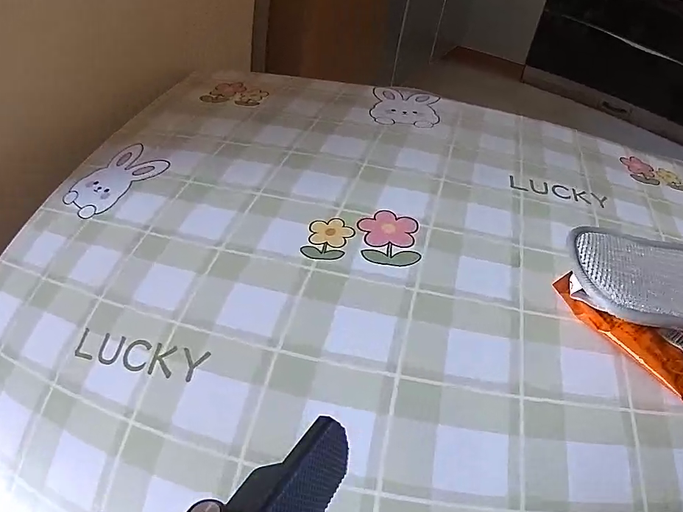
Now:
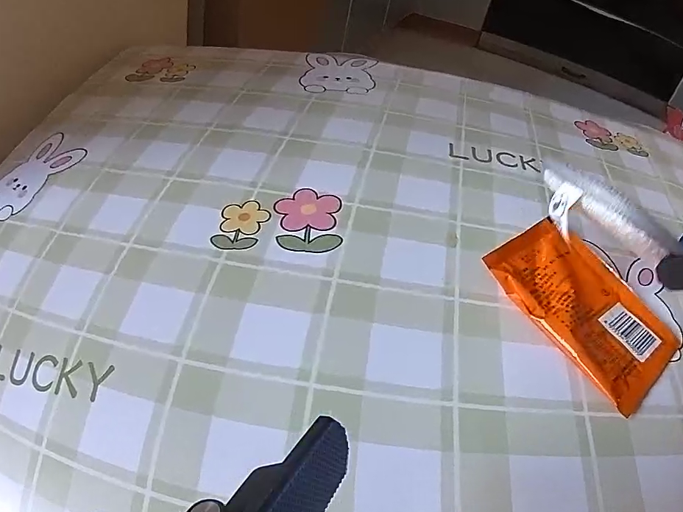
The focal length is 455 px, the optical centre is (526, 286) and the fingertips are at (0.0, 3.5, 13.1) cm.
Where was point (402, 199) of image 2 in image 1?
[471, 224]
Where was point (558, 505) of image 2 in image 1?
[607, 485]
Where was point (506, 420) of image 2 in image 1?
[565, 412]
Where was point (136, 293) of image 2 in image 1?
[231, 291]
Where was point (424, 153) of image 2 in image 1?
[488, 184]
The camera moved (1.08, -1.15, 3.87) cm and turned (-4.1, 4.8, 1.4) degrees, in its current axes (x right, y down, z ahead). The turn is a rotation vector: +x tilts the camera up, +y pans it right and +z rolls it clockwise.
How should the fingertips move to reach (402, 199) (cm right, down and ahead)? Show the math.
Same point in image 1: (471, 224)
Lens distortion: too large to triangulate
Estimated depth ~ 27.5 cm
Right of the camera ~ -7.8 cm
Down from the camera ~ -5.5 cm
Offset = (right, down, depth) - fingertips = (-7.8, -5.5, 27.5) - (0.0, 3.5, 13.1) = (-7.8, -9.0, 14.4) cm
Between the fingers? no
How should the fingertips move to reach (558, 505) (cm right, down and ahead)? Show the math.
Same point in image 1: (607, 485)
Lens distortion: large, but it has little effect on this depth
With the camera's turn undone = (607, 485) rotated by (4.1, -4.8, -1.4) degrees = (571, 444)
Disparity in y = 444 - 505 = -61 px
Pixels from centre = 444 - 286 = 158 px
Depth = (focal length * move down - pixels from centre * move ahead) / disparity = (455 * (-1.15) - 158 * 3.87) / (-61) = (-523.25 - 611.46) / (-61) = -1134.71 / (-61) = 18.6 cm
Right of the camera ~ 1.4 cm
Down from the camera ~ 9.8 cm
Offset = (right, down, depth) - fingertips = (1.4, 9.8, 18.6) - (0.0, 3.5, 13.1) = (1.4, 6.3, 5.5) cm
Between the fingers? no
